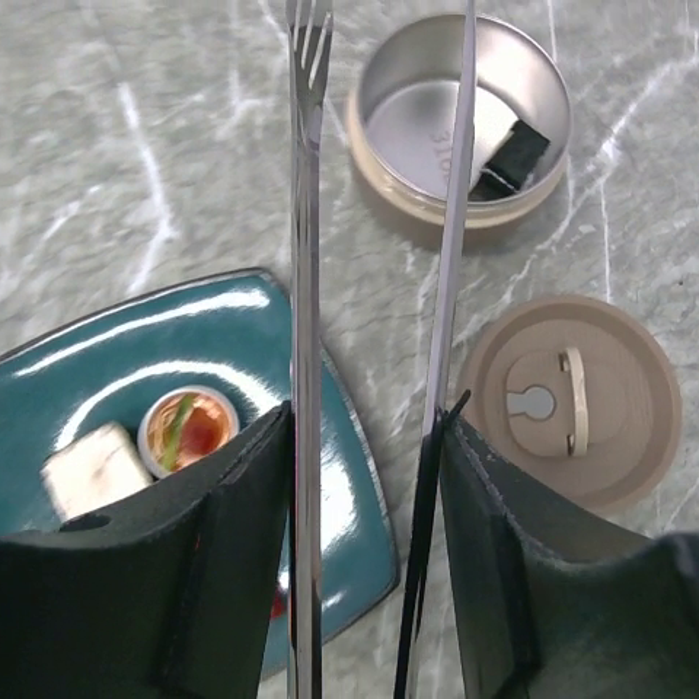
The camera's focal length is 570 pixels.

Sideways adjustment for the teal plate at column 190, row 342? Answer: Probably 0.094 meters to the left.
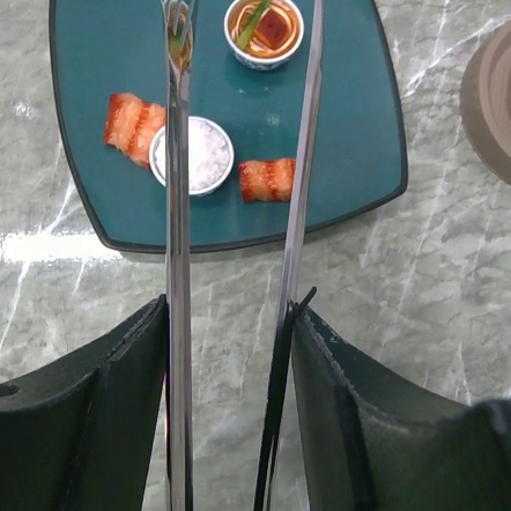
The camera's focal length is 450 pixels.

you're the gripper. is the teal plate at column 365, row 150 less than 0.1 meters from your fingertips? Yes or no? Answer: no
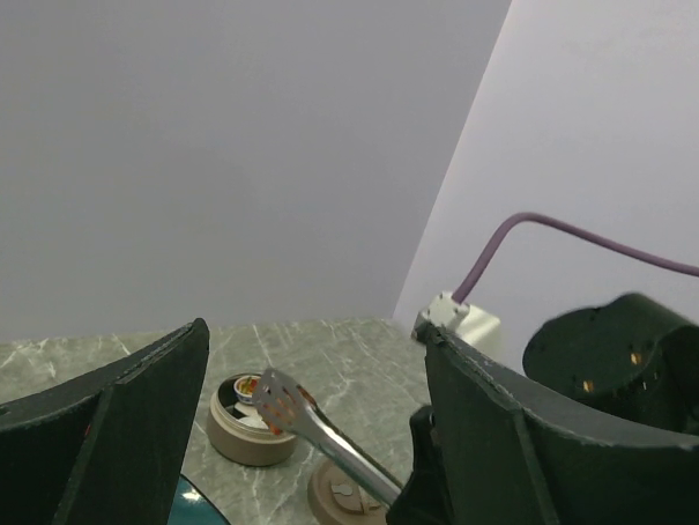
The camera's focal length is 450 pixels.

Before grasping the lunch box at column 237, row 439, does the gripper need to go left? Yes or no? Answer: yes
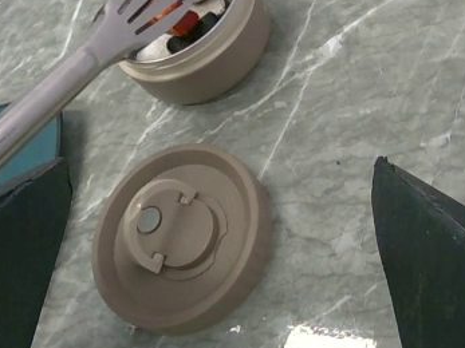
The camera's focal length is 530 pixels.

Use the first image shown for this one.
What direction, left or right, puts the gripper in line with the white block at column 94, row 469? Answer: Left, that's it.
